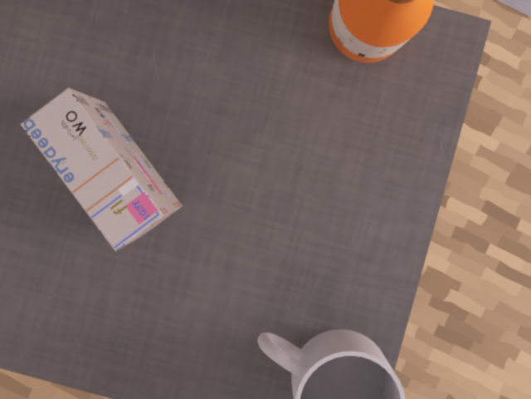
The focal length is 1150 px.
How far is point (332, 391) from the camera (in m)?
0.885
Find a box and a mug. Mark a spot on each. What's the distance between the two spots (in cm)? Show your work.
Box: pixel (101, 166), depth ≈ 71.7 cm
Mug: pixel (335, 371), depth ≈ 88.4 cm
Gap across the image ≈ 21.8 cm
Depth gap = 88.4 - 71.7 = 16.7 cm
Straight-line distance = √(gap across the image² + depth gap²) = √(21.8² + 16.7²) = 27.5 cm
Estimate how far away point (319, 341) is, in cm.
85.5
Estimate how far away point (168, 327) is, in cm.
88.7
